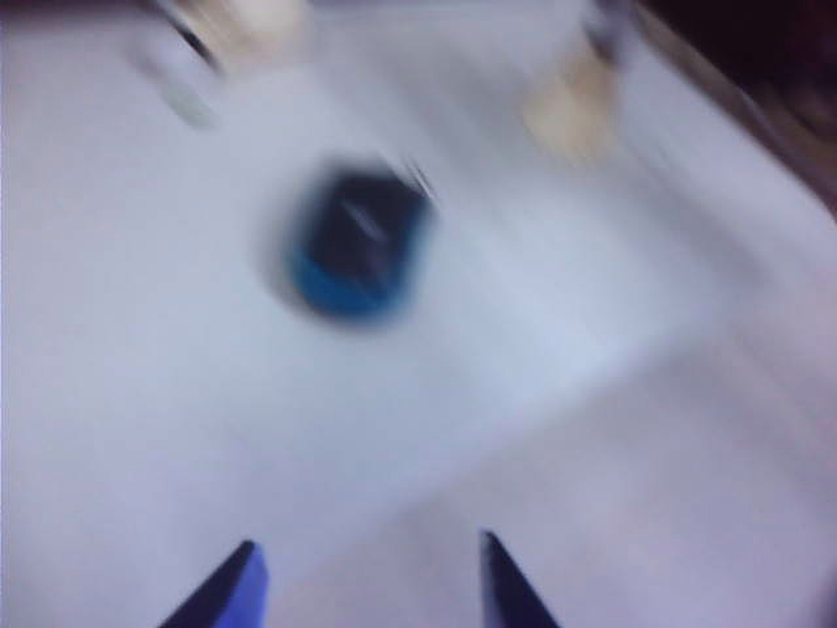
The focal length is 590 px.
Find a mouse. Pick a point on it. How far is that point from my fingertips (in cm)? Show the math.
Where the fingertips would meet: pixel (371, 553), depth ≈ 9.5 cm
Mouse: pixel (353, 262), depth ≈ 25.6 cm
Forward = object depth − fingertip depth = 25.6 − 9.5 = 16.1 cm
Right of the fingertips ≈ -2.3 cm
Down from the fingertips ≈ -6.1 cm
Total distance = √(forward² + right² + down²) = √(16.1² + (-2.3)² + (-6.1)²) = 17.4 cm
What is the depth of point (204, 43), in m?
0.358
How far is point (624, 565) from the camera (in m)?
0.307
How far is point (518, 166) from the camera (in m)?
0.374
